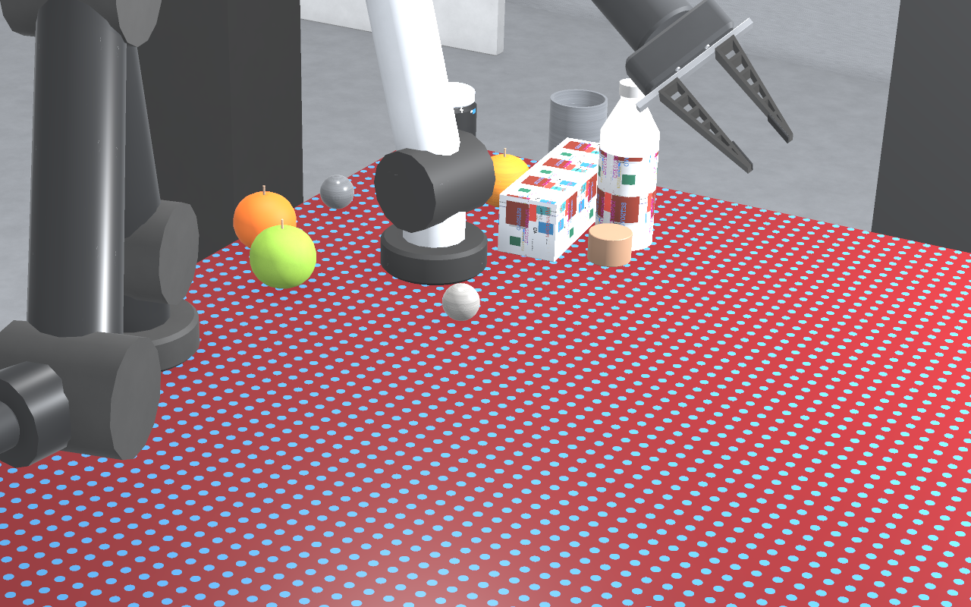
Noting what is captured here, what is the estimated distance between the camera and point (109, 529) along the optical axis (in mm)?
1477

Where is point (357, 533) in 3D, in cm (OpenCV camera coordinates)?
(-10.5, 18.8, 148.3)

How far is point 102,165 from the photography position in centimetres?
147.7

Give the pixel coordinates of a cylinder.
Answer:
(609, 245)

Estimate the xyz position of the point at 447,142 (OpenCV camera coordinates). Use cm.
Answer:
(-3.9, -16.9, 190.2)

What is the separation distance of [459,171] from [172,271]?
34.8 centimetres

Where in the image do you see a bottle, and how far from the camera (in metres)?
(628, 167), 1.986 metres

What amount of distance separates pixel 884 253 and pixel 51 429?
1.034 m

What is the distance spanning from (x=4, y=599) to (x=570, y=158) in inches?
36.79

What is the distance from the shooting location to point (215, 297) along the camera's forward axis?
188.7 cm

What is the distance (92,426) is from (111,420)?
0.054ft

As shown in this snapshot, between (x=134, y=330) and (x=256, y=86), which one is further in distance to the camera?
(x=256, y=86)

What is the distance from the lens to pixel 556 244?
6.527 ft

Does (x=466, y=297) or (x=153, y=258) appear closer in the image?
(x=153, y=258)

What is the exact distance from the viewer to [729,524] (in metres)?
1.511

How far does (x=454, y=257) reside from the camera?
1.918 meters

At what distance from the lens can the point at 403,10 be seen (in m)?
1.860

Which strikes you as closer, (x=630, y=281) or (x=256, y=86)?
(x=630, y=281)

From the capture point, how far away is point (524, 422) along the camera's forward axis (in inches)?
65.42
